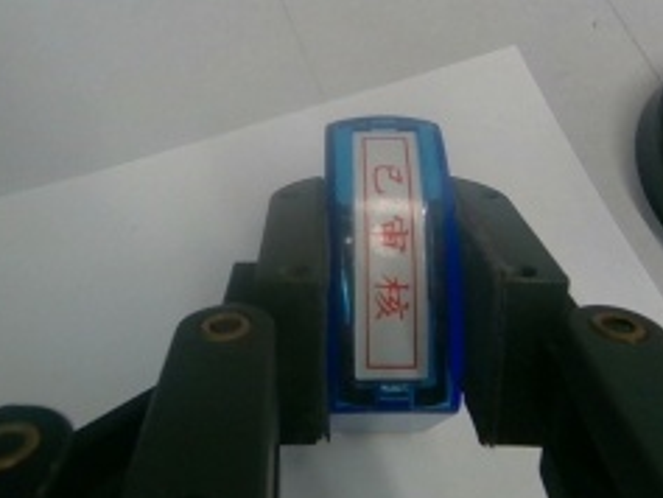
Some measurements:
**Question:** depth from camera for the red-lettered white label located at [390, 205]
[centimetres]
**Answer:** 8.8 cm.

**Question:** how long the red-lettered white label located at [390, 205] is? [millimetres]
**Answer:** Estimated 36 mm.

